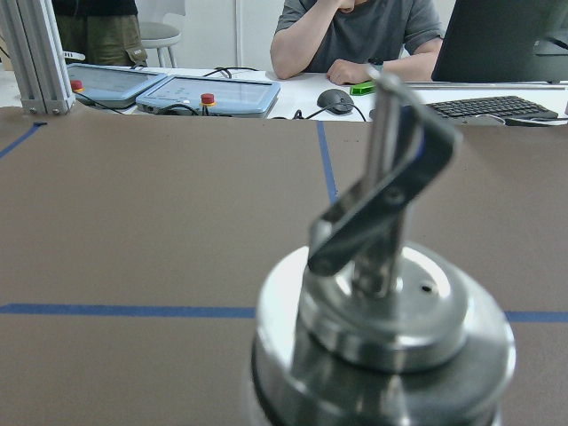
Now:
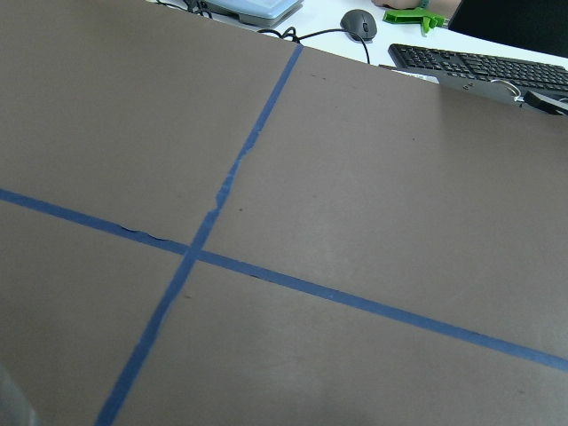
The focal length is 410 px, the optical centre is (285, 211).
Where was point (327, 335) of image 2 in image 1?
[533, 354]
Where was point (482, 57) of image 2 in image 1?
[449, 103]
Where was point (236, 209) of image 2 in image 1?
hidden
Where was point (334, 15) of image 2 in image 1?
[308, 99]
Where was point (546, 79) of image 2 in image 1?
[510, 107]
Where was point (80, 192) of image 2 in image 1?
[213, 287]
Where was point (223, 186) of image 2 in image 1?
hidden
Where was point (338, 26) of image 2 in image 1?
[317, 106]
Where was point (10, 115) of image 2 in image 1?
[101, 235]
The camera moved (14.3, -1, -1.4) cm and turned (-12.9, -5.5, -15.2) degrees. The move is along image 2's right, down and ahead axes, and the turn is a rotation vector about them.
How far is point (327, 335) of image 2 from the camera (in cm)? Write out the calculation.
Match in image 1: (533, 354)
Lens distortion: small
Without the rotation = (533, 354) rotated by (12.9, 5.5, 15.2) degrees = (535, 326)
Parallax in x = 535 − 327 = 208 px
Pixels from centre = 535 − 285 = 250 px
Depth = (focal length × move right − pixels from centre × move ahead) ÷ parallax = (410 × 14.3 − 250 × (-1.4)) ÷ 208 = (5863 − (-350)) ÷ 208 = 6213 ÷ 208 = 29.9 cm
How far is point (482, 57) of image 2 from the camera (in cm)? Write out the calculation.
Match in image 1: (449, 103)
Lens distortion: small
Without the rotation = (449, 103) rotated by (12.9, 5.5, 15.2) degrees = (551, 50)
Parallax in x = 551 − 482 = 69 px
Pixels from centre = 551 − 285 = 266 px
Depth = (focal length × move right − pixels from centre × move ahead) ÷ parallax = (410 × 14.3 − 266 × (-1.4)) ÷ 69 = (5863 − (-372.4)) ÷ 69 = 6235.4 ÷ 69 = 90.4 cm
